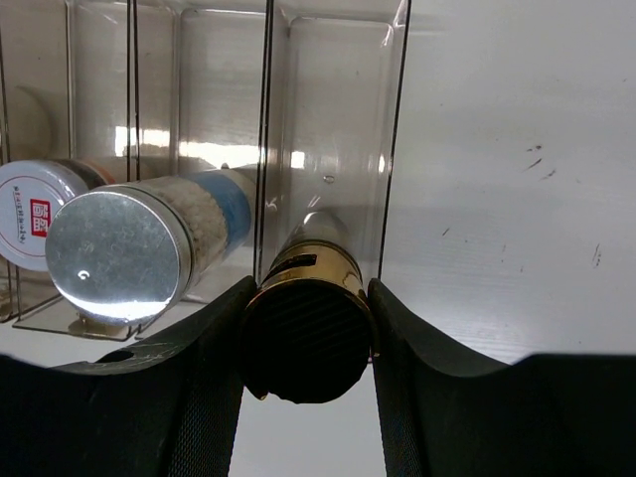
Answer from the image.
Measured from the camera, the farther of the slim black-capped amber bottle at pixel x=308, y=268 and the spot at x=99, y=58 is the spot at x=99, y=58.
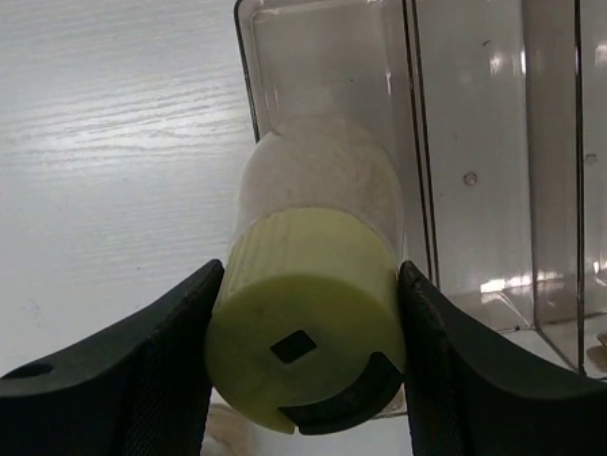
Measured from the camera, the farther of the yellow-lidded jar at pixel x=304, y=325 and the spot at x=125, y=204 is the spot at x=125, y=204.
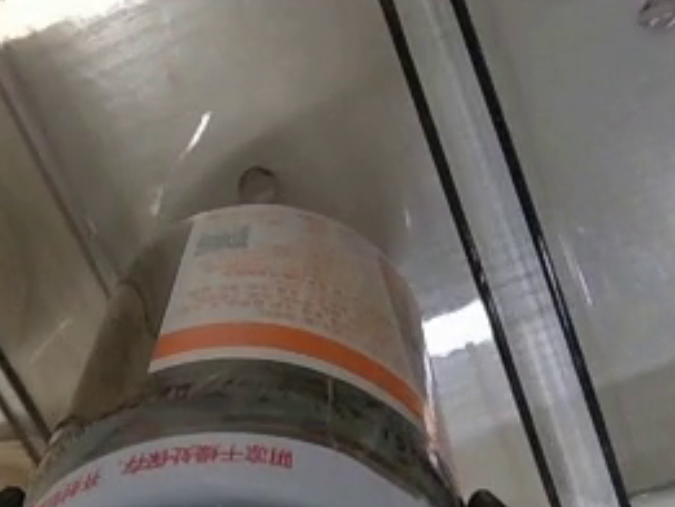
Measured from the camera, the farther of the spot at x=660, y=11 and the spot at x=244, y=363 is the spot at x=660, y=11.
